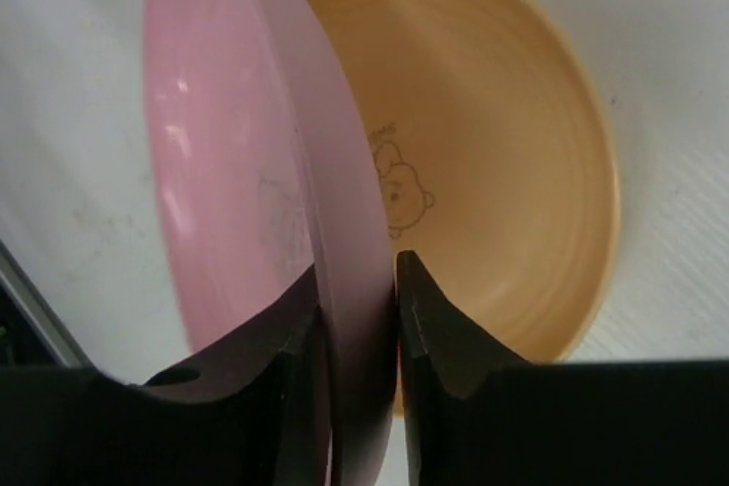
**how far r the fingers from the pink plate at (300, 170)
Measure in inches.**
2.0

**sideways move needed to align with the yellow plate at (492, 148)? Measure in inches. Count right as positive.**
1.8

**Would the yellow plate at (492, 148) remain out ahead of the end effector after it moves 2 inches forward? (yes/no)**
yes

